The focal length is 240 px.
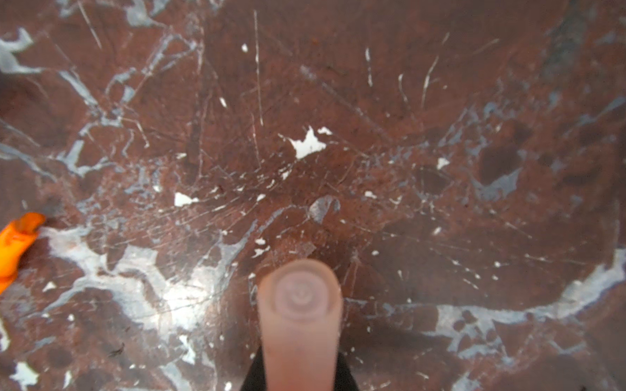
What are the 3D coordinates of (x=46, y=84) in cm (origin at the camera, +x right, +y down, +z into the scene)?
(-9.1, -3.6, 7.5)

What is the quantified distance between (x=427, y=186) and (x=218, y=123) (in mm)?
82

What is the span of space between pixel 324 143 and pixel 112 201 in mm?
81

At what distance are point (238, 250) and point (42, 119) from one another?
0.080 m

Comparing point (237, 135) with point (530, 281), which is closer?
point (237, 135)

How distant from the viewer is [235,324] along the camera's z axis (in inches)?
3.66

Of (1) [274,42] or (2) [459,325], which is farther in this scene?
(2) [459,325]

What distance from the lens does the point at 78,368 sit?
0.088 meters

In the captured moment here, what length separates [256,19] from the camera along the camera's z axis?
8.1cm

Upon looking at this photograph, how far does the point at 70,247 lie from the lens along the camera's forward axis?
0.082 metres

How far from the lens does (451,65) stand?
9.0cm

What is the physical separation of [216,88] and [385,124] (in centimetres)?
6.2

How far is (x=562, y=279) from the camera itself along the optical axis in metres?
0.107

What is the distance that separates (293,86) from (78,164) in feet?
0.267

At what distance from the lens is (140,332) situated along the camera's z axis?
3.51 inches

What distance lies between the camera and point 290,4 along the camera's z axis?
81 millimetres

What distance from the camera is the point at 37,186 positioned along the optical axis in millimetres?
78

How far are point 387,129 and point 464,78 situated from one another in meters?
0.033

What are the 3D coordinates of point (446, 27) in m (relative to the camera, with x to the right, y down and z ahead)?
(0.047, -0.055, 0.089)

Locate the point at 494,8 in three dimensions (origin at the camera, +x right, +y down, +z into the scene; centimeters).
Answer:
(6.4, -6.2, 9.0)
